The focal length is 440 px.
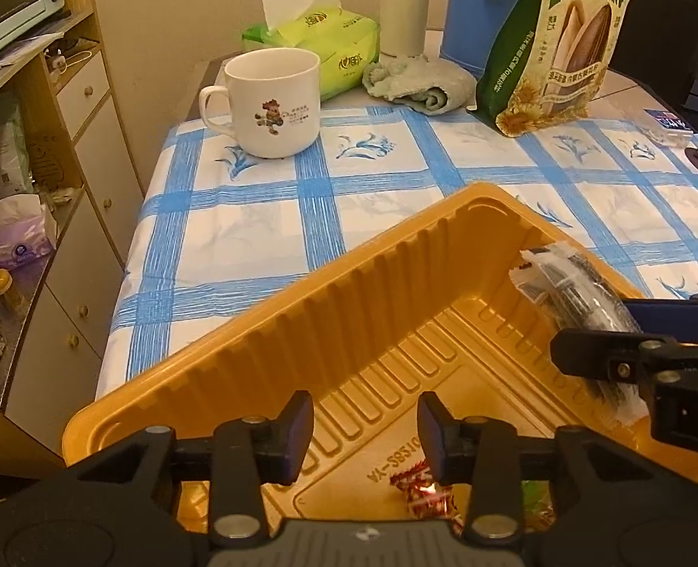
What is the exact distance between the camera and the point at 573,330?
155 mm

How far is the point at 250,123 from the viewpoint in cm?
35.0

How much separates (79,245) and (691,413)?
3.429 feet

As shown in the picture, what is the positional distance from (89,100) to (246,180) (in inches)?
32.59

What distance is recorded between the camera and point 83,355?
83.2 centimetres

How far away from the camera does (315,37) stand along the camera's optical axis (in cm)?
41.9

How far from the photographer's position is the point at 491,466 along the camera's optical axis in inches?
2.98

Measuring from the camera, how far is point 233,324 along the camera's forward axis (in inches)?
7.43

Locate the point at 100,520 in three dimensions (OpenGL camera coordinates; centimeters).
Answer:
(-4.0, -3.8, -5.5)

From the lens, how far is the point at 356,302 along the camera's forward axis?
221 millimetres

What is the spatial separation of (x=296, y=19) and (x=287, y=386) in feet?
1.299

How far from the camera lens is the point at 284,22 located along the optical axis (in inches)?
16.13

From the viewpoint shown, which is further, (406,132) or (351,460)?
(406,132)

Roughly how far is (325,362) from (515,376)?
114mm

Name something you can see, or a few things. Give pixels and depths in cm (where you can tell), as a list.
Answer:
- packet (567, 292): 16.4 cm
- red candy (425, 490)
- orange tray (284, 334): 20.0 cm

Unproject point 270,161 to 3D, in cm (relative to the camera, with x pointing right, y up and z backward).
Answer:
(-7.2, 11.1, -38.5)

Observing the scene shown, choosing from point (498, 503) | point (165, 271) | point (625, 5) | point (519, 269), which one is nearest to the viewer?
point (498, 503)

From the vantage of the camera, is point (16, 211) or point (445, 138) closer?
point (445, 138)
